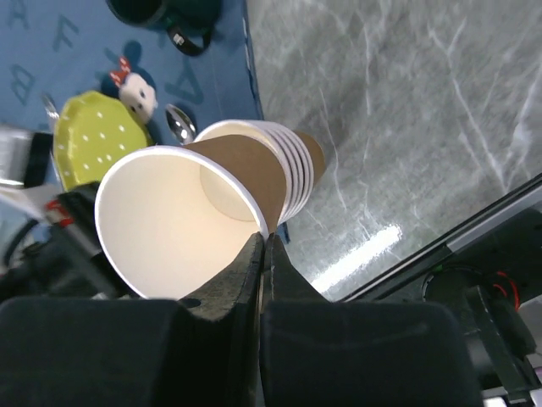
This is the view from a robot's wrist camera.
Operator: To set a cup down right next to the dark green mug, which side of the image should it go on, right or left?
Robot: left
Operator: To remove the dark green mug from the shot by discarding one half, left or right, which half goes?
Robot: left
Operator: Which way does the yellow-green dotted plate at (96, 131) travel if it's shoved inward, toward the photo's middle, right or left?
Robot: right
